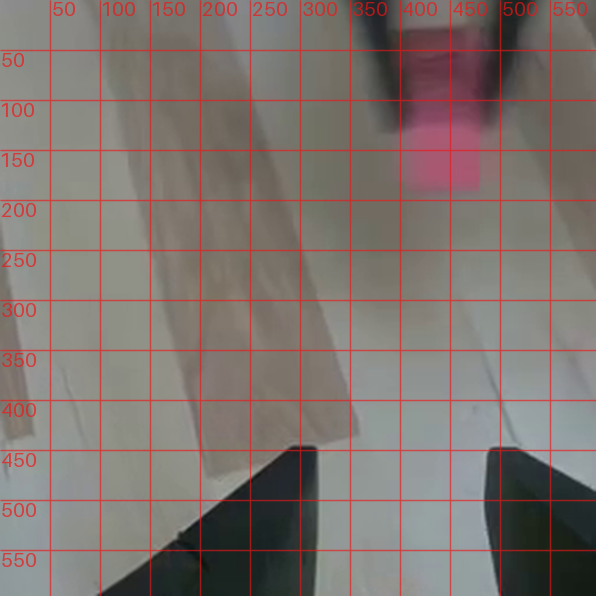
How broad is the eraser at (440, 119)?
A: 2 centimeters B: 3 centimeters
A
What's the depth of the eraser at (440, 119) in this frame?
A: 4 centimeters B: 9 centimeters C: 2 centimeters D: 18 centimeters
D
